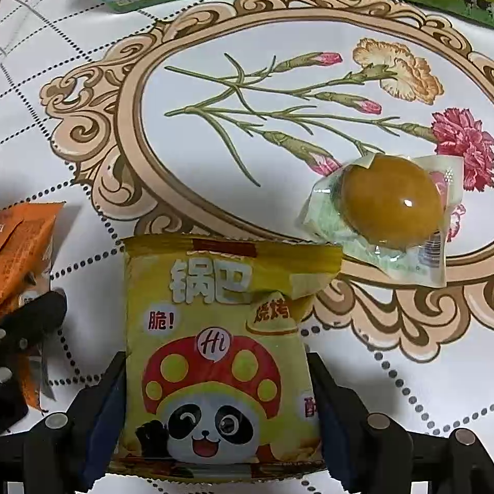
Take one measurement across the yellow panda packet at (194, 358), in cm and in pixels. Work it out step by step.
True size ~ 5.5 cm
Edge pixels: (127, 354), (307, 366)
Size in the image = sqrt((307 - 127)**2 + (366 - 354)**2) = 180 px
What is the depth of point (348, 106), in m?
0.138
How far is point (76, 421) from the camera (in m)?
0.072
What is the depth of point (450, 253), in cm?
12.3
